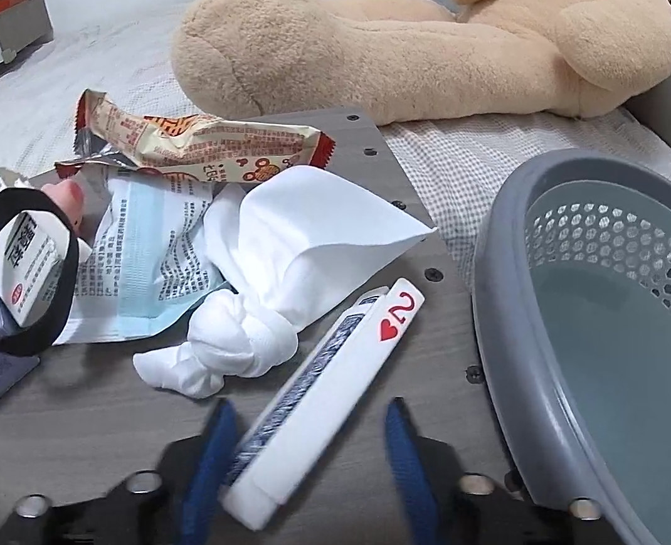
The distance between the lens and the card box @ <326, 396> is 114 mm.
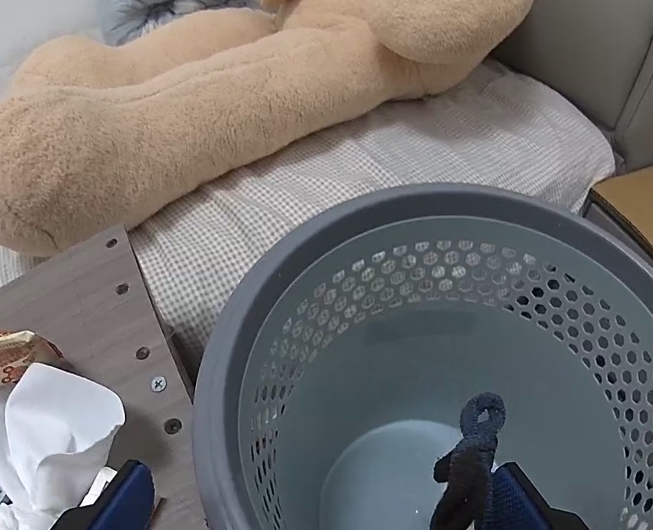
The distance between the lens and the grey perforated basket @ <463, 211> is 254 mm.
